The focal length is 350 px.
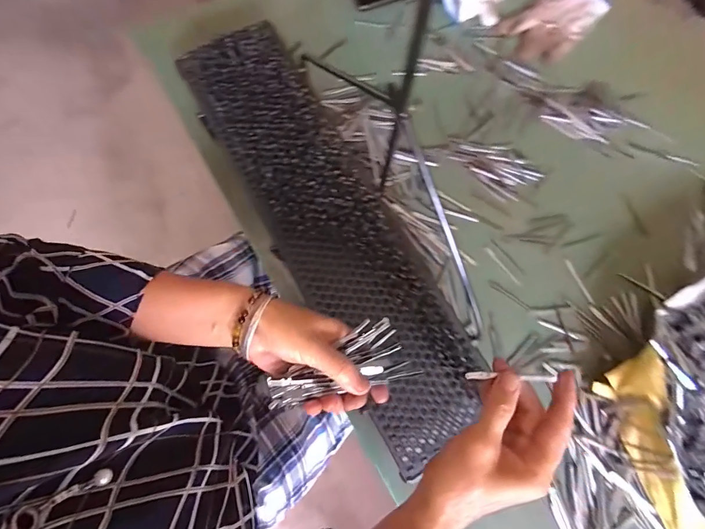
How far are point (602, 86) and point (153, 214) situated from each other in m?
1.326

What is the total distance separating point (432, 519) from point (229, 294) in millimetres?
236

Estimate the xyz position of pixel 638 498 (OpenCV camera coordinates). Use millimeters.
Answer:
(348, 284, 430)

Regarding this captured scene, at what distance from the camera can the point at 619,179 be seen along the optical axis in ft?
1.775

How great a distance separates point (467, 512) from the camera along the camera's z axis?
0.837 feet

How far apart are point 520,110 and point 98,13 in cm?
163.6

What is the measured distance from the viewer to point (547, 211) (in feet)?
1.710

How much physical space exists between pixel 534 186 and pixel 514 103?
143 millimetres

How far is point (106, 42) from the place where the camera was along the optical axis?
136.5cm

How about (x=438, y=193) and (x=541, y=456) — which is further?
(x=438, y=193)

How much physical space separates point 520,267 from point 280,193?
346mm

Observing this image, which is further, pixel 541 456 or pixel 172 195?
pixel 172 195

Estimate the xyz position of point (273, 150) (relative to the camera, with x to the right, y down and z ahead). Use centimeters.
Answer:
(-9.9, -14.2, 44.1)

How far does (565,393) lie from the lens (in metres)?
0.266

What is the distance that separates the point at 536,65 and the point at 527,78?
1.36 inches

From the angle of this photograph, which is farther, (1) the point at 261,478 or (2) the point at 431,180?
(2) the point at 431,180

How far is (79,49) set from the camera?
4.586ft

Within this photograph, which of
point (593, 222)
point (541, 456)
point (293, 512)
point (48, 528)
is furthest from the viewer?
point (293, 512)

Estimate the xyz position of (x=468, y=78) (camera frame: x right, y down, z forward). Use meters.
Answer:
(0.186, -0.299, 0.569)

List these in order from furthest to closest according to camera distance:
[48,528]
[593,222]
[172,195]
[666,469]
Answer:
1. [172,195]
2. [593,222]
3. [666,469]
4. [48,528]

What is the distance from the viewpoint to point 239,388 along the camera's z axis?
48.3 cm

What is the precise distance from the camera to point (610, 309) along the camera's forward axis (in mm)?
489

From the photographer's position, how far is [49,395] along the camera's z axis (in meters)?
0.215
